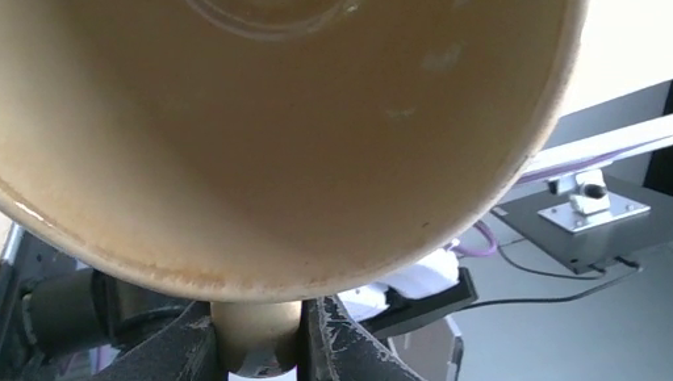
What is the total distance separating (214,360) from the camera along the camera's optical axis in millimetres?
103

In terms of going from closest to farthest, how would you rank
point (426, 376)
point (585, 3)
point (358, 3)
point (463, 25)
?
point (585, 3)
point (463, 25)
point (358, 3)
point (426, 376)

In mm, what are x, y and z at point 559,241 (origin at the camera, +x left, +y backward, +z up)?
(-307, -798, -70)

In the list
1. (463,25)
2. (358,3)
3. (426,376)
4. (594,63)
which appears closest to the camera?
(463,25)

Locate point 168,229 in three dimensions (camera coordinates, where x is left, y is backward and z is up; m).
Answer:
(0.029, -0.095, -0.007)

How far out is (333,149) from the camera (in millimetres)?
109

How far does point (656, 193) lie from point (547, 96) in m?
0.884

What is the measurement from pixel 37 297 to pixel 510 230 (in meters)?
0.709

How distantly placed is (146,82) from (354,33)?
45 mm

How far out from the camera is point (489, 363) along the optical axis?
3.280m

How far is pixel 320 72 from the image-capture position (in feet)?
0.397

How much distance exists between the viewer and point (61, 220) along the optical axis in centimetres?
8.4

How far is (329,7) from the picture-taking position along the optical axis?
4.99 inches

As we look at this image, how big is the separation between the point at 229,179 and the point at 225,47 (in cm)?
3.4

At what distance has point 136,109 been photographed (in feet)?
0.358

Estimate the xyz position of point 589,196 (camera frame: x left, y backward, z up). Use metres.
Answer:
(-0.370, -0.849, -0.009)

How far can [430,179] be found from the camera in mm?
94

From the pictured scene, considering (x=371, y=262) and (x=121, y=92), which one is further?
(x=121, y=92)

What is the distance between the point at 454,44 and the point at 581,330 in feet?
11.837

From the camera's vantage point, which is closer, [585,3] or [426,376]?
[585,3]

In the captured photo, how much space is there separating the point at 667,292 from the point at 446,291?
3.453 m

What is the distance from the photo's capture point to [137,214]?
95mm

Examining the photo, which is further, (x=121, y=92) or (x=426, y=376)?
(x=426, y=376)
